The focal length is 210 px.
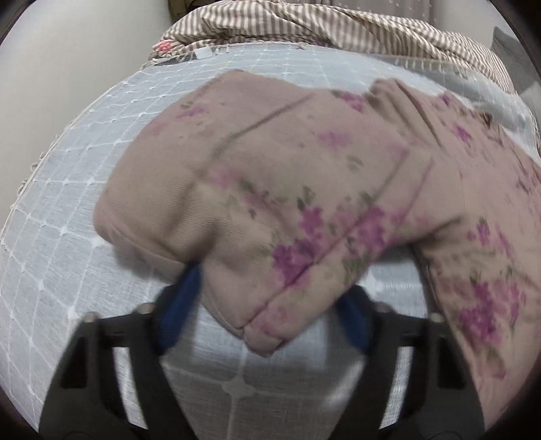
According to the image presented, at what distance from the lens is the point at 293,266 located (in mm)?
81

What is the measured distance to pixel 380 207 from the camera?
0.085 metres

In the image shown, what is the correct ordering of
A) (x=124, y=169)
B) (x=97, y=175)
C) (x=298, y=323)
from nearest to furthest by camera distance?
(x=298, y=323)
(x=124, y=169)
(x=97, y=175)

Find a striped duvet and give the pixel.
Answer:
(304,26)

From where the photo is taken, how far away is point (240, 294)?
83 millimetres

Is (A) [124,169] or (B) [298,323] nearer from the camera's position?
(B) [298,323]

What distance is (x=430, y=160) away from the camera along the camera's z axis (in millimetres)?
104

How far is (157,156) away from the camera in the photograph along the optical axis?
9.4 centimetres

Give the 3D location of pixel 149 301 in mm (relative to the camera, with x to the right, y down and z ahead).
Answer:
(-67, 51, 100)

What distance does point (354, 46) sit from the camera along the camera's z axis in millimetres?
442

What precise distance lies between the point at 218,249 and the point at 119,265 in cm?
8.6

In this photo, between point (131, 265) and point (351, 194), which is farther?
point (131, 265)

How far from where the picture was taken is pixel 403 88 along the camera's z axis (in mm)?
174

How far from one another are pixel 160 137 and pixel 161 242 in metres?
0.058

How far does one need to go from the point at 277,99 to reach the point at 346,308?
117 mm

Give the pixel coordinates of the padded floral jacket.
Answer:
(473,210)

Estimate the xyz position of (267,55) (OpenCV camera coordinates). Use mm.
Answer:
(8, -392, 401)

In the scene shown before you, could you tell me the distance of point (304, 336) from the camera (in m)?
0.089

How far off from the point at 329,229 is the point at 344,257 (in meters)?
0.013

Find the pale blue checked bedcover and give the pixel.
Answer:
(68, 210)
